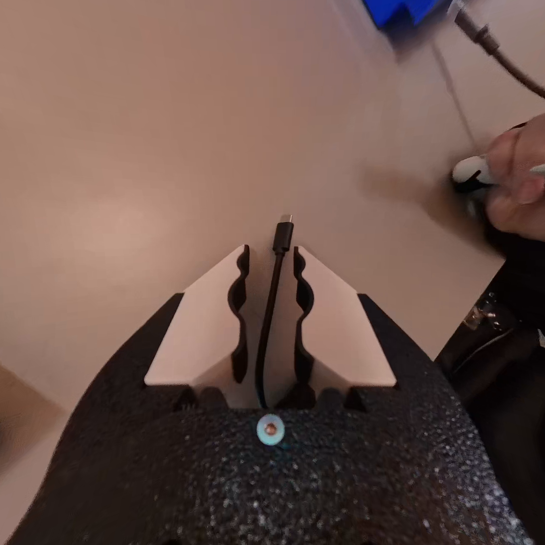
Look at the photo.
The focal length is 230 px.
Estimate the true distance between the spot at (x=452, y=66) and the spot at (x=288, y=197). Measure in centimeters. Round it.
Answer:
19cm
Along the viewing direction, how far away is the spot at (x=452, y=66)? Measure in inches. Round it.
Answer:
8in
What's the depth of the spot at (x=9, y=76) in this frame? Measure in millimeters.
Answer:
121mm
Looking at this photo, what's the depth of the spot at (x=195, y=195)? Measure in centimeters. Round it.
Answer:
15cm
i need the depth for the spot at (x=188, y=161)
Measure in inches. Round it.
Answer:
6in
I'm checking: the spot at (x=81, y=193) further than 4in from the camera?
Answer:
yes
